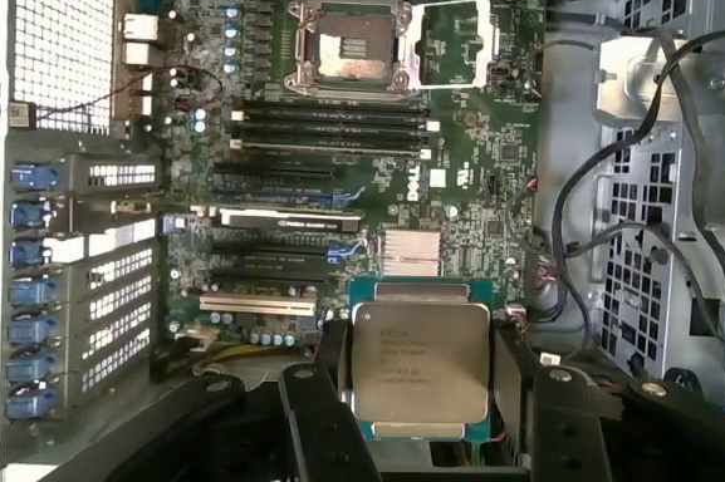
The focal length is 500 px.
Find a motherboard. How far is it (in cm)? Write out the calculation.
Position in the image: (343, 117)
Endpoints: (146, 128), (535, 145)
Apparent size = √((535 − 146)² + (145 − 128)²) = 389 px
True size ≈ 29.7 cm
Distance = focal length × true size / apparent size = 500 × 29.7 / 389 = 38.2 cm
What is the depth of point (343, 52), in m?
0.374
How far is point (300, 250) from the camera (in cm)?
38.0
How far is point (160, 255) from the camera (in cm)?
38.3
